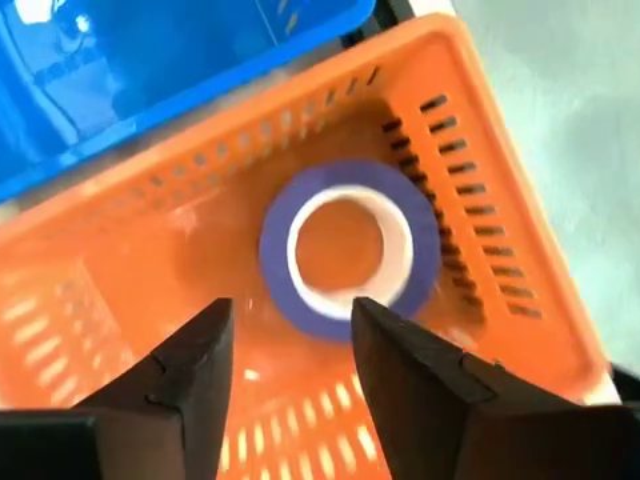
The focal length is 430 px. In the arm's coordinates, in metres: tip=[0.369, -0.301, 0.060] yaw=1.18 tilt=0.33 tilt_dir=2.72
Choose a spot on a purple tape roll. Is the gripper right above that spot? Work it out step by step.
Purple tape roll: at (348, 251)
Spot straight below the gripper: (288, 295)
Error right in the image ≈ 0.025 m
Error up in the image ≈ 0.013 m
Image right, in the arm's axes = (cos(yaw), sin(yaw)) = (cos(1.18), sin(1.18)) = (0.381, 0.925)
Image up, in the arm's axes = (-sin(yaw), cos(yaw)) = (-0.925, 0.381)
Move = error right × image right + error up × image up = 0.025 × (0.381, 0.925) + 0.013 × (-0.925, 0.381) = (-0.002, 0.028) m
New position = tip + move = (0.369, -0.301) + (-0.002, 0.028) = (0.367, -0.273) m
Distance to move = √((-0.002)² + 0.028²) = 0.028 m
Lined up (within 0.02 m)? 0.028 ≥ 0.02, so no
